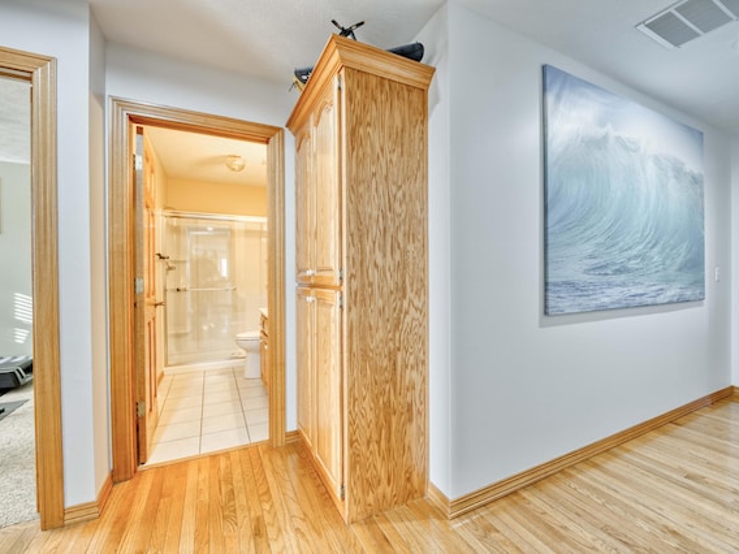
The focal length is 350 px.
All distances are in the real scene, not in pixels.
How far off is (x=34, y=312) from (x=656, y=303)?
3.55m

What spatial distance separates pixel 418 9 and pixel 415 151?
0.65 metres

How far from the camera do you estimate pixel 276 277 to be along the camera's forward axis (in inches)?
92.4

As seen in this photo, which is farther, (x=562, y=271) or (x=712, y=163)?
(x=712, y=163)

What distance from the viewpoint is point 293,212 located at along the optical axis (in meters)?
2.37

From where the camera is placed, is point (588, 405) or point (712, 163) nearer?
point (588, 405)

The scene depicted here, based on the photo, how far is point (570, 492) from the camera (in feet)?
5.74

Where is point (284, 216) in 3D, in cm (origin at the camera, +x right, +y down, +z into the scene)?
(-56, -40, 234)

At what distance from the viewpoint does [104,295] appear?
188 centimetres

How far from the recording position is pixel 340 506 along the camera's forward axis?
1.63 metres

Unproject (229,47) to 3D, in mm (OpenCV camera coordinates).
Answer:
(-765, -1267, 1964)

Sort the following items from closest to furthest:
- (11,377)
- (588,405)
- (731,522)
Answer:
(731,522), (588,405), (11,377)

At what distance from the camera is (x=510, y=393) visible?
1.76 meters

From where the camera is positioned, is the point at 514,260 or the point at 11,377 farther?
the point at 11,377

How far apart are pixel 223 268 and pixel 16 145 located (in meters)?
2.29

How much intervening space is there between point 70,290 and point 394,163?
5.21 feet

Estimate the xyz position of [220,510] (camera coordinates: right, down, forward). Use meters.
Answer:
(-0.71, 1.12, 1.70)

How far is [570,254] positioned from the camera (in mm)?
1919

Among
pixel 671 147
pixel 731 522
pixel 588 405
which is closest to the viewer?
pixel 731 522

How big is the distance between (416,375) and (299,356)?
894mm

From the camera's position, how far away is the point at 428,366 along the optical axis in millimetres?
1738

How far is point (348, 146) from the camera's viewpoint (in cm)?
153

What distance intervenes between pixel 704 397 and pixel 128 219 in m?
4.40
